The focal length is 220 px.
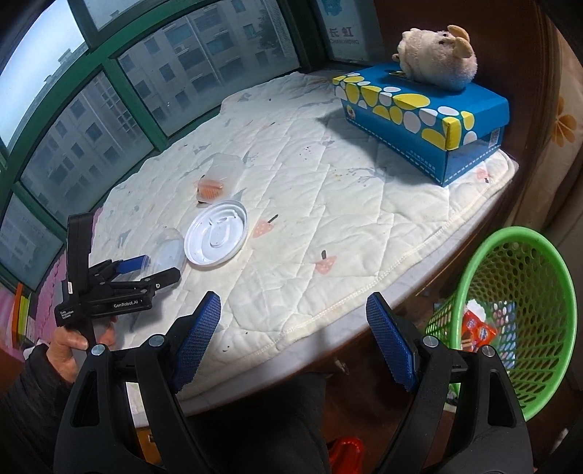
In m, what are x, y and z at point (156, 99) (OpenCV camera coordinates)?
(-0.445, -0.442, 0.532)

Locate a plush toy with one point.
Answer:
(437, 55)

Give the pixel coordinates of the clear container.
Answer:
[168,252]

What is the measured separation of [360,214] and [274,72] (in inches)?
28.52

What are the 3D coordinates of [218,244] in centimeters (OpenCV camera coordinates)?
(-9.5, 1.2, 27.4)

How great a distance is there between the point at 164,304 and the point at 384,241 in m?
0.27

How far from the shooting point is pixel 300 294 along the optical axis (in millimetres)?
201

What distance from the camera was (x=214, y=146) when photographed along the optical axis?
1.528 feet

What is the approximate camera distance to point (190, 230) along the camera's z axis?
0.933 feet

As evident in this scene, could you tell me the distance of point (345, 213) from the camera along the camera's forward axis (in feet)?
0.78

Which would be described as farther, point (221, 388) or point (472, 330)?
point (472, 330)

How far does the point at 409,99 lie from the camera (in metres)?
0.18

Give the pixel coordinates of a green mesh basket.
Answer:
(528,292)

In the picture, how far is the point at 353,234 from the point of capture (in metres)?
0.22

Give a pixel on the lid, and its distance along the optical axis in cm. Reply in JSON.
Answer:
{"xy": [217, 233], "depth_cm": 28.7}

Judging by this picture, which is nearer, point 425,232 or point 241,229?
point 425,232

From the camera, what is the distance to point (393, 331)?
0.08 meters

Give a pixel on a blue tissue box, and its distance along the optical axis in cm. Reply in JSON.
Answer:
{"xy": [426, 117], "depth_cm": 16.5}

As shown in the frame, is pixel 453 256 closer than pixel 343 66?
Yes

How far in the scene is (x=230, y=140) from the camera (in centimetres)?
45.5

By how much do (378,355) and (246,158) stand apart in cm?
66.9

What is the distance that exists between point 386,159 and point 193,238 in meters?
0.28
